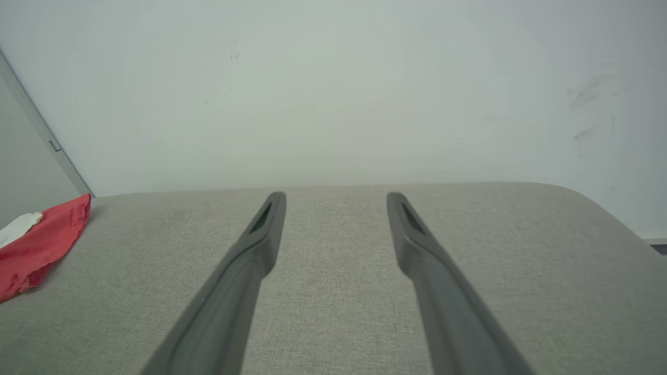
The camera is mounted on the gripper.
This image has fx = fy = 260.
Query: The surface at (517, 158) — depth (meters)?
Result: It's about 0.573 meters away.
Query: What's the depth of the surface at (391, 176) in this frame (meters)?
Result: It's 0.638 meters away.
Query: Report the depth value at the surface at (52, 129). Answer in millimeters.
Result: The camera is 725 millimeters from the surface at (52, 129).
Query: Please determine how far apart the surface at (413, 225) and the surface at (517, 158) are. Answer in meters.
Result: I'd say 0.629 meters.
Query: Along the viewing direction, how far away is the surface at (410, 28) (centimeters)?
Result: That's 48.4 centimeters.
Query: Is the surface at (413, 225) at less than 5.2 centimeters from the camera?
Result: No
